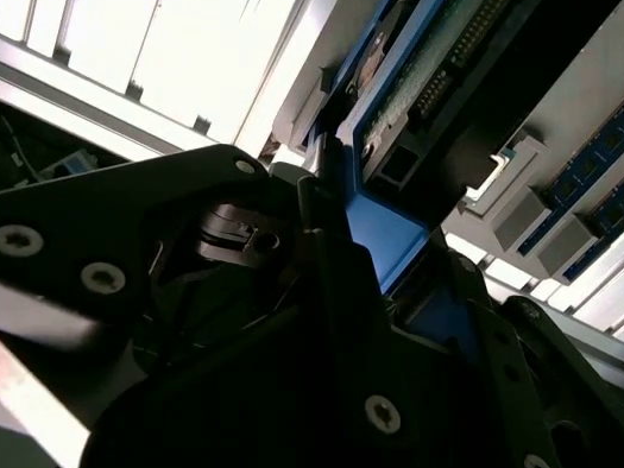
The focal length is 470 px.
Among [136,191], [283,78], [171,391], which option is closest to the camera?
[171,391]

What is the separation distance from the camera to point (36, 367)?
0.210ft

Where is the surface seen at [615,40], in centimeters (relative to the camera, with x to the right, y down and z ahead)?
(15.2, -9.7, 22.4)

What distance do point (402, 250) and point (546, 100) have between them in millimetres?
176

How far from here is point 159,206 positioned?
88 millimetres

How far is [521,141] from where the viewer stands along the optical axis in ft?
0.801

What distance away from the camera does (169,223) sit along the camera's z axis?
91mm

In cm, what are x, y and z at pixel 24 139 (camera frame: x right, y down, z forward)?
(-70.2, -23.2, 116.3)

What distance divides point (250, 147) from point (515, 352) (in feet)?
0.690

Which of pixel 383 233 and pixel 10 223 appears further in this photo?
pixel 383 233

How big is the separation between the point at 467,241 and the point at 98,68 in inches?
9.24

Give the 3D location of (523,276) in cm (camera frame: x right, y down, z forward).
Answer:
(14.3, 2.9, 31.2)

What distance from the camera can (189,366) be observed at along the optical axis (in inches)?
2.69

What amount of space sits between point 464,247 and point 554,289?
7.8 centimetres

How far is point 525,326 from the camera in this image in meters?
0.114

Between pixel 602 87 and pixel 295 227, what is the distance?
0.707 ft

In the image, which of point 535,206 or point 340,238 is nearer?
point 340,238

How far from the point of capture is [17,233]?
6.9 cm

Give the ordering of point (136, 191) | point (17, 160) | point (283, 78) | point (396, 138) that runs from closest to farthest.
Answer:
point (136, 191) → point (396, 138) → point (283, 78) → point (17, 160)

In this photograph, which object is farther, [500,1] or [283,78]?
[283,78]

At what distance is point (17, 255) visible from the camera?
6.6 centimetres

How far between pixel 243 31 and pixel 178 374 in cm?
21.2

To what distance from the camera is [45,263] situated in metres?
0.067
